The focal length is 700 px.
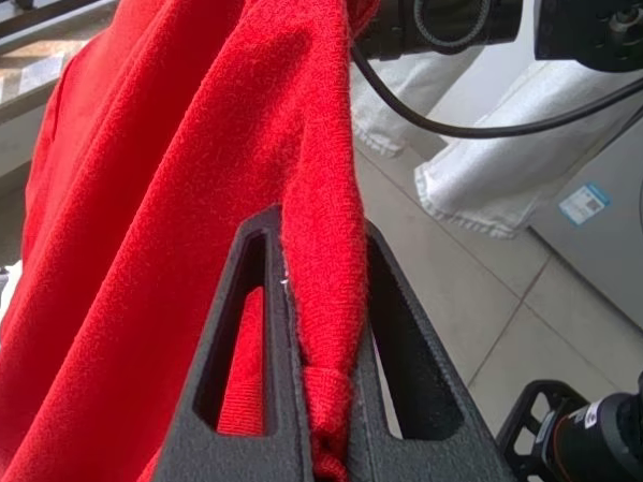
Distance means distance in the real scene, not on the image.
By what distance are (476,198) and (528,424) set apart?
342mm

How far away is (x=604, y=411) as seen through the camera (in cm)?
63.9

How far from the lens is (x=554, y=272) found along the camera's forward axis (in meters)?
1.663

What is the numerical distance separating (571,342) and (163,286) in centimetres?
153.0

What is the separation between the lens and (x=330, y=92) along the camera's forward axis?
13.0 centimetres

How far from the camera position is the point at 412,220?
5.233 feet

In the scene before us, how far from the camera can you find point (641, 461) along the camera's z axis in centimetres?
61.3

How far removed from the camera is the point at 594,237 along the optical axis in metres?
1.559

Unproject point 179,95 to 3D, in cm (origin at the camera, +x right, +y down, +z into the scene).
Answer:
(-3.5, -3.6, 16.9)

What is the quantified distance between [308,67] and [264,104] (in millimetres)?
12

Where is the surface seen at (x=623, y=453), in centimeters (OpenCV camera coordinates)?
(25.4, 18.1, 61.6)

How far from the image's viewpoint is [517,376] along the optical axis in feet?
4.762

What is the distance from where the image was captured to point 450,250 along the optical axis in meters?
1.580

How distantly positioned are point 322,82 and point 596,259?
1.570 meters

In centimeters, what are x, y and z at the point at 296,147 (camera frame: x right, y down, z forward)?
(-0.5, -1.8, 13.7)

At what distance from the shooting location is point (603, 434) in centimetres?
62.9
